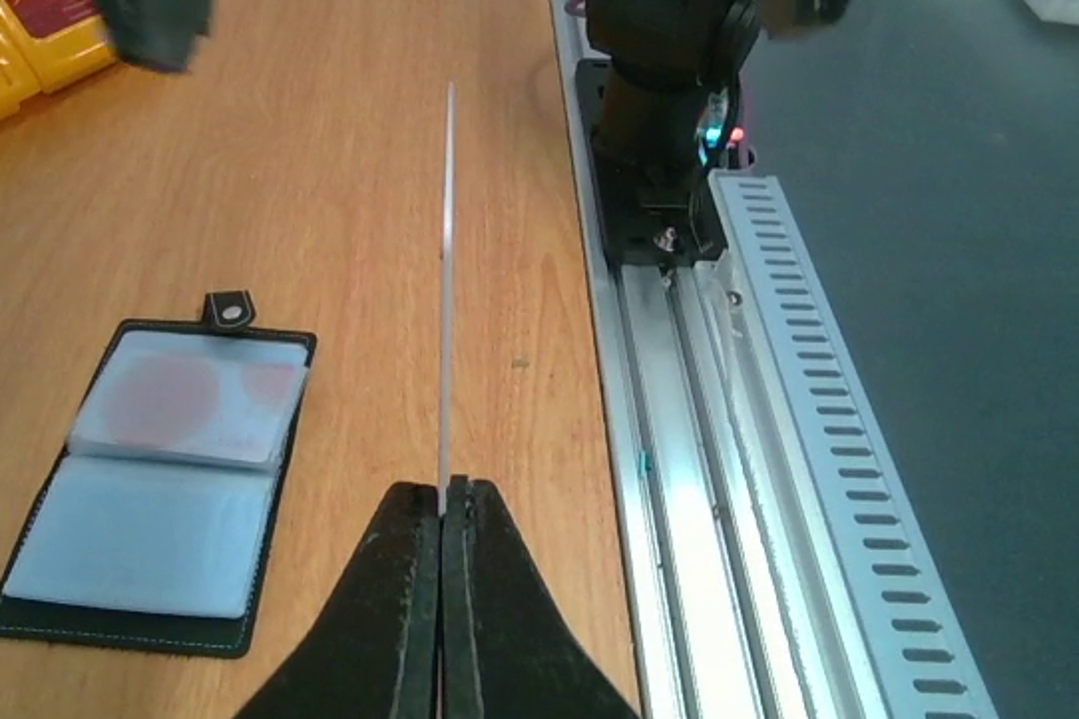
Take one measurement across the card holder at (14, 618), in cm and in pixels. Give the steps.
Actual span ≈ 10.6 cm
Edges: (40, 488), (271, 539)
Apparent span = √((271 - 40)² + (539 - 488)²) = 237 px
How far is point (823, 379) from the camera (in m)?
0.389
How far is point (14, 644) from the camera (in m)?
0.298
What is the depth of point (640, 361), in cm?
39.7
